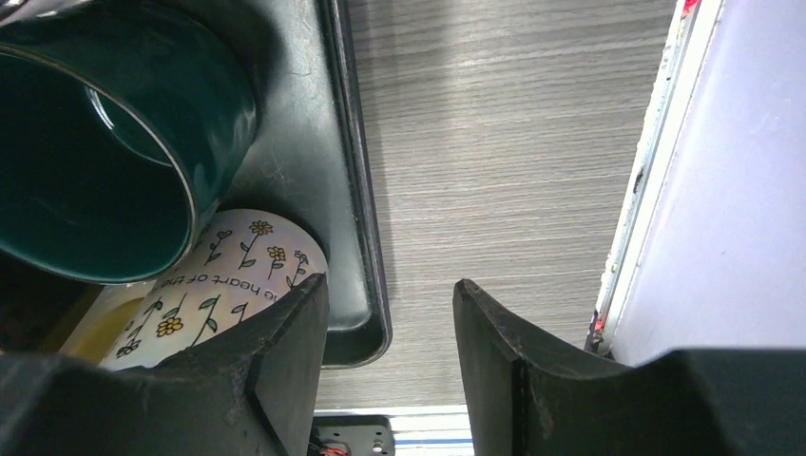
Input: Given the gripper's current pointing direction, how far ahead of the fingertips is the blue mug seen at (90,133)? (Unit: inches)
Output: That'd be 3 in.
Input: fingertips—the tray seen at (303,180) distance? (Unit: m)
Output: 0.10 m away.
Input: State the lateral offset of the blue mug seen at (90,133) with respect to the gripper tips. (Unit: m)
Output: I'd say 0.13 m to the left.
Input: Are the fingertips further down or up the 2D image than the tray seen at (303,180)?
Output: The fingertips are further down in the 2D image.
